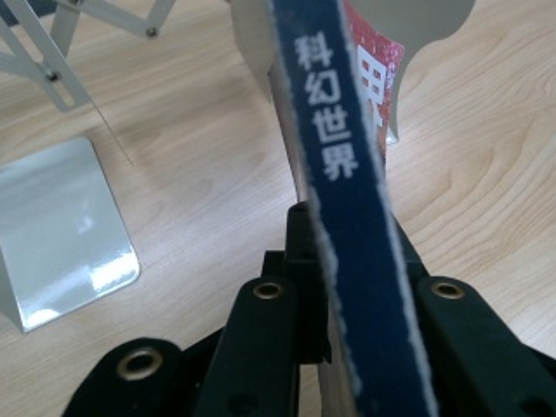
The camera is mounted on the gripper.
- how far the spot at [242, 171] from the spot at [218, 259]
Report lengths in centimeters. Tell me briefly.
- Taking depth into account, the spot at [242, 171] and the spot at [218, 259] are 7.7 centimeters apart.
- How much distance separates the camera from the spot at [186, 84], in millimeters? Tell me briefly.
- Relative to the camera, the spot at [186, 84] sits at a depth of 350 millimeters.
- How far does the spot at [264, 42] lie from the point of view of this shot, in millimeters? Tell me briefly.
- The spot at [264, 42] appears at a camera distance of 271 millimeters.
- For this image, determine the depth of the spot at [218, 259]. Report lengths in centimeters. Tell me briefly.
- From the viewpoint of this photo, the spot at [218, 259] is 28.8 centimeters away.
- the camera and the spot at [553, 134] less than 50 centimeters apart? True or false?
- True.
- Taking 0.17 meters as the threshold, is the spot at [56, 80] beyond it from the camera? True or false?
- True.
